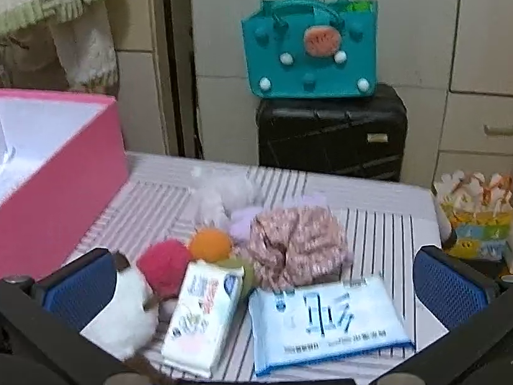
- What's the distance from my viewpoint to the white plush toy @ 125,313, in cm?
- about 31.6 centimetres
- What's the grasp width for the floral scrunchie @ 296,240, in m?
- about 0.094 metres
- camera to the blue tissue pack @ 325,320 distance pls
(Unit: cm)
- about 35.4 centimetres
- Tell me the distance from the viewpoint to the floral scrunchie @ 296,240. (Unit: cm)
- about 38.6 centimetres
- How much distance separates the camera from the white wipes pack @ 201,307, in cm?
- about 33.6 centimetres
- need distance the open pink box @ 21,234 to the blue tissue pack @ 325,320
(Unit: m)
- about 0.268 metres
